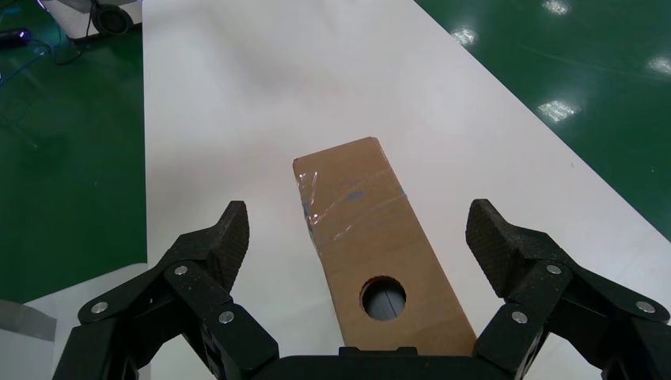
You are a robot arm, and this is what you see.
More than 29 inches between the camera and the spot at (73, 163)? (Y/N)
Y.
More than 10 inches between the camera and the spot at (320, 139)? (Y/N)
Y.
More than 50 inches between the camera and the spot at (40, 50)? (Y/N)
Y.
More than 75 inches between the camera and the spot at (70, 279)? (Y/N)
N.
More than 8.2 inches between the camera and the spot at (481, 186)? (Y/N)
Y.
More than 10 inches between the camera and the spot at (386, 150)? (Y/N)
Y.
